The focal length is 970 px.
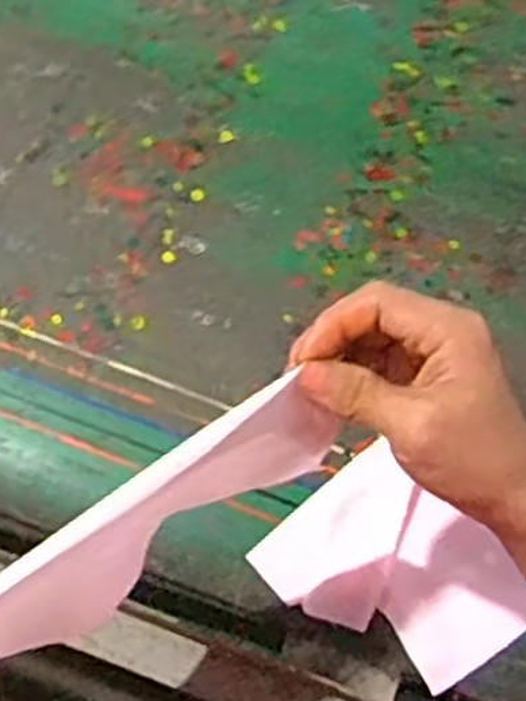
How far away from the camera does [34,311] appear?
68.2 cm

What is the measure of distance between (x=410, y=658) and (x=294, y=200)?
34.0 cm

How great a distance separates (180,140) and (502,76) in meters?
0.26

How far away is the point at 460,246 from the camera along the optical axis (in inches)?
28.68

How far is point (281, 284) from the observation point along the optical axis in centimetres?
70.7

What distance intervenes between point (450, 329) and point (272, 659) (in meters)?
0.28

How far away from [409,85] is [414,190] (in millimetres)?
96

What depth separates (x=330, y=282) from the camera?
0.71 m

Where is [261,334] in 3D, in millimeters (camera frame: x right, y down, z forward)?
(-1, -9, 684)

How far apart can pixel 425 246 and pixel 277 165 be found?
0.414 feet

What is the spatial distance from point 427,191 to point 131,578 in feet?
1.30

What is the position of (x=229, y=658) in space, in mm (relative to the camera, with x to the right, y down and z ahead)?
(-21, 195, 599)

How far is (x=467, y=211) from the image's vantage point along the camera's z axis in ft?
2.44

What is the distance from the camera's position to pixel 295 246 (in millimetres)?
722

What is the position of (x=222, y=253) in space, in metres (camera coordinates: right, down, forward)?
(-0.030, -0.068, 0.714)

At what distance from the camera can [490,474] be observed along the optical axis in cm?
41.2

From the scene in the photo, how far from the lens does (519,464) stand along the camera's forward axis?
1.374ft

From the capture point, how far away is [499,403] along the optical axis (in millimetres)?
418
